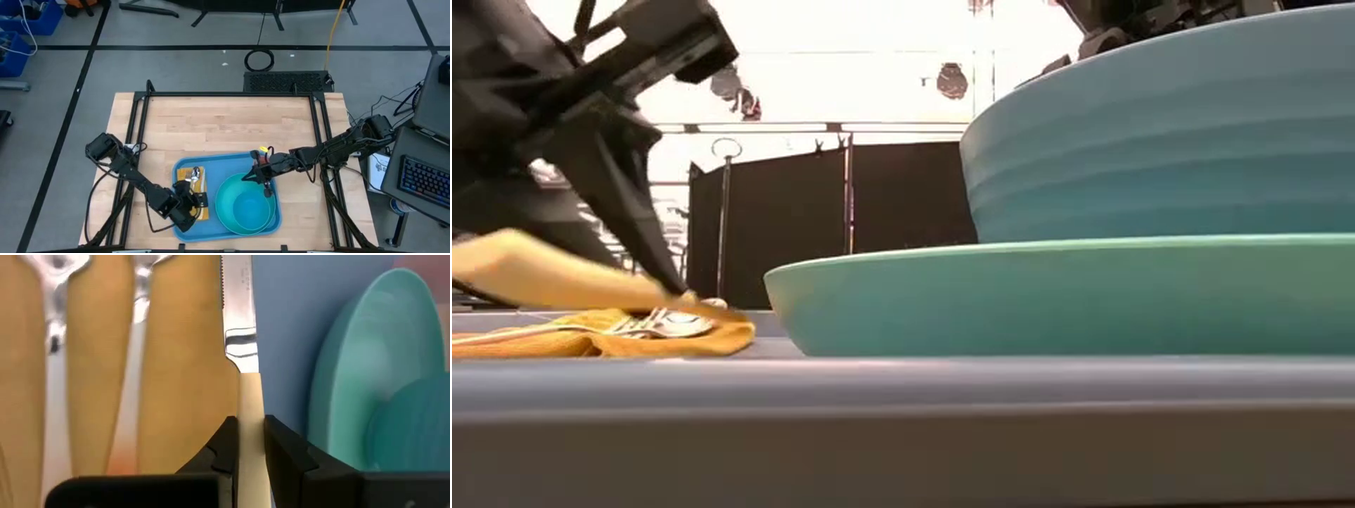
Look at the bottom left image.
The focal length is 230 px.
Give the horizontal offset in the image from the fingertips to the knife @ 242,338. Left: 0.3 cm.
Should the arm shift up or down, in the image from its camera, to be aimed at the knife @ 242,338? Up.
